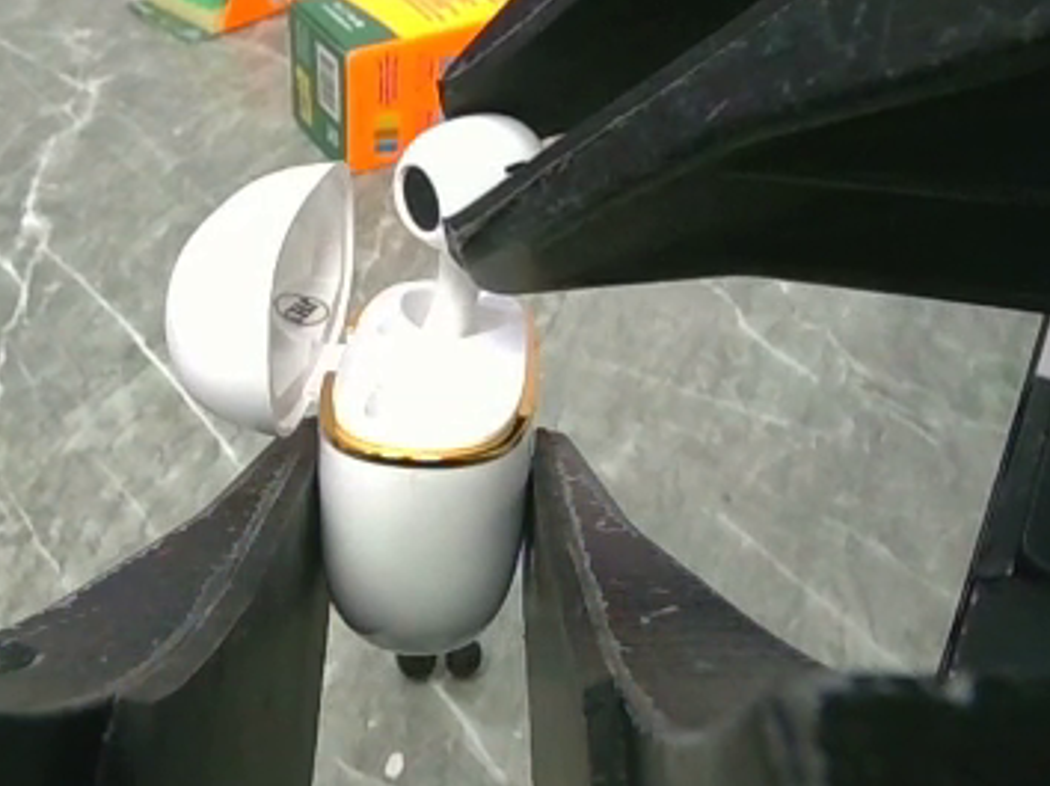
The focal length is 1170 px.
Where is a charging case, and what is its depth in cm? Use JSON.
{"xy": [422, 410], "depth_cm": 11.8}
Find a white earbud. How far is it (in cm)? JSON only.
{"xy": [458, 158], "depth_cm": 12.7}
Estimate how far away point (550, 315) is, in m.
0.512
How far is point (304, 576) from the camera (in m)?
0.120
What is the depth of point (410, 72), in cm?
57.6
